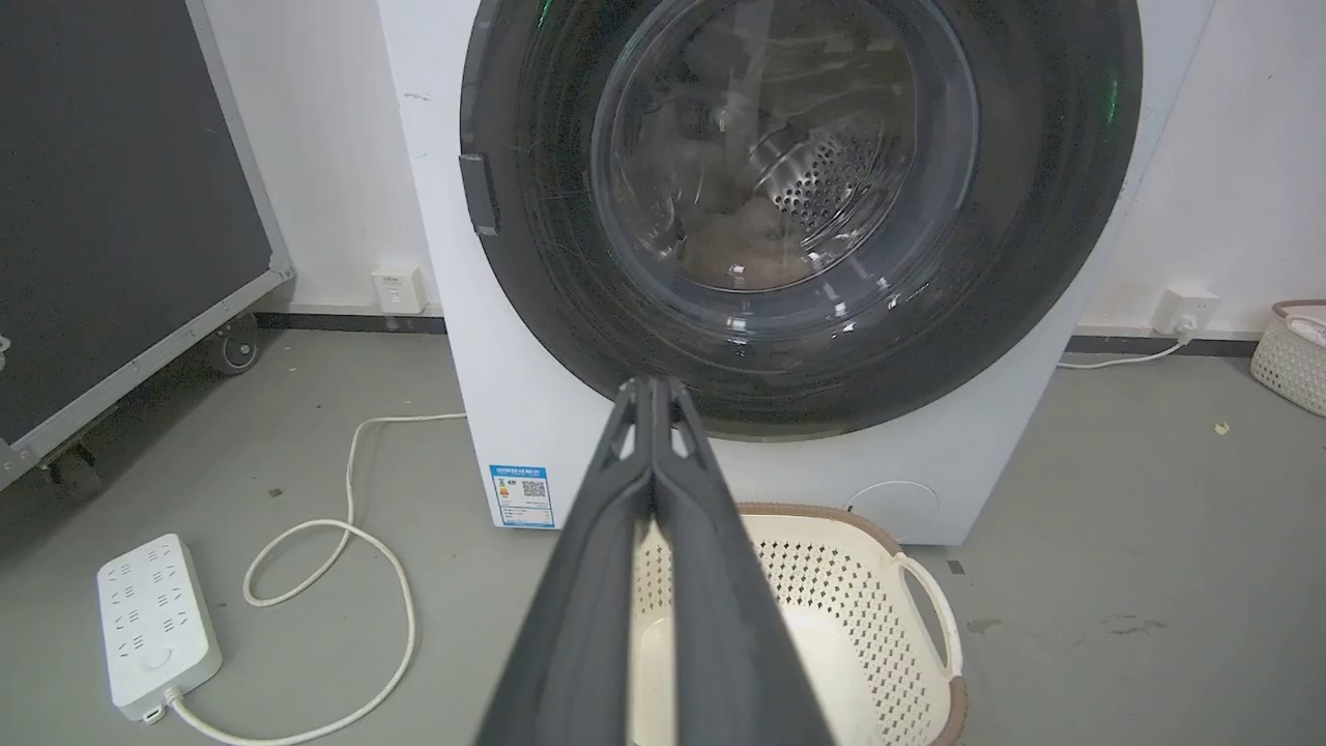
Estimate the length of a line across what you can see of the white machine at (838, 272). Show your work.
Physical size ≈ 60.1 cm
Edges: (436, 272), (1099, 272)
Apparent size = 1099 - 436 = 663 px
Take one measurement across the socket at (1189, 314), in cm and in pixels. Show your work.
Physical size ≈ 10.9 cm
Edges: (1160, 302), (1208, 323)
Apparent size = √((1208 - 1160)² + (323 - 302)²) = 52 px
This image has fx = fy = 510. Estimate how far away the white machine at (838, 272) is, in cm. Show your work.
Distance = focal length · physical size / apparent size = 510 · 60.1 / 663 = 46.2 cm
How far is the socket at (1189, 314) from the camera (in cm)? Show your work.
Distance = focal length · physical size / apparent size = 510 · 10.9 / 52 = 106.9 cm
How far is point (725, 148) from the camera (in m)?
0.44
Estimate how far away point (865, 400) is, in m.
0.47
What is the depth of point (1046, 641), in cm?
57.0
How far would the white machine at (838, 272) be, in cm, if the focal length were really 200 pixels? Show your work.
Distance = focal length · physical size / apparent size = 200 · 60.1 / 663 = 18.1 cm
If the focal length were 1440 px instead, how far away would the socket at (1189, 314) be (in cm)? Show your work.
Distance = focal length · physical size / apparent size = 1440 · 10.9 / 52 = 301.8 cm
